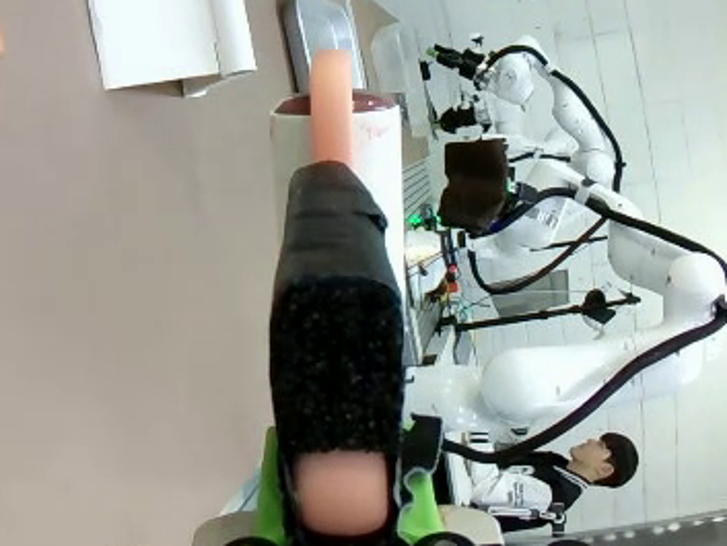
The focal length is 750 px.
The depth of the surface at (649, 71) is 352.3 cm.
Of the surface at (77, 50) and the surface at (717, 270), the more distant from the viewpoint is the surface at (717, 270).
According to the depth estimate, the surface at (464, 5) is 373.5 cm from the camera.
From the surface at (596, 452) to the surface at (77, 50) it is 288.7 cm.
